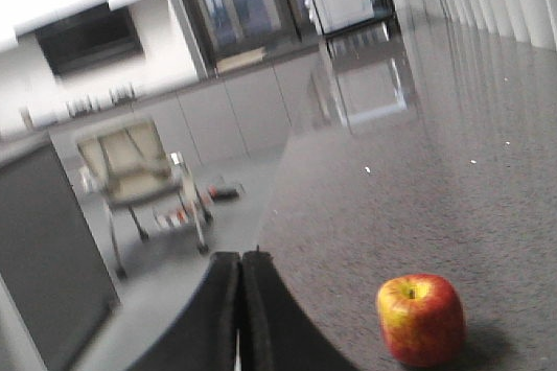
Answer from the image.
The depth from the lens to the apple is 39.7 cm.
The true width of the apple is 6.4 cm.
